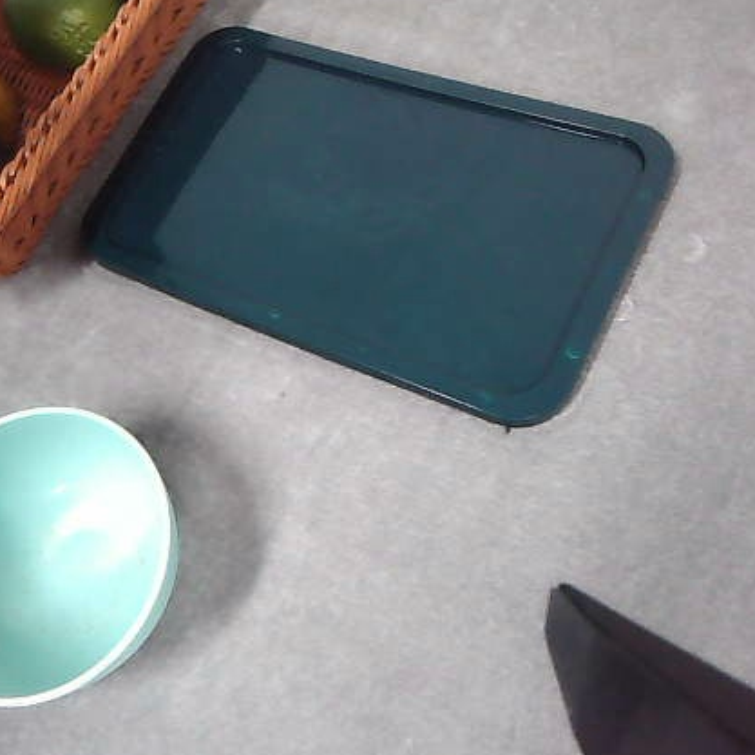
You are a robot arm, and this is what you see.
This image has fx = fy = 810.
1. To centre the green fruit seen at [58, 22] by trimming the frame, which side should I trim, left or right?
Right
2. For a person standing where the camera is and facing the same way, which hand, left or right, is farther from the green fruit seen at [58, 22]?
Right
3. Bucketing x into two bins where bin 0 is the left half, which does the bowl seen at [46, 511] fall in, column 0 or column 1?
Column 0
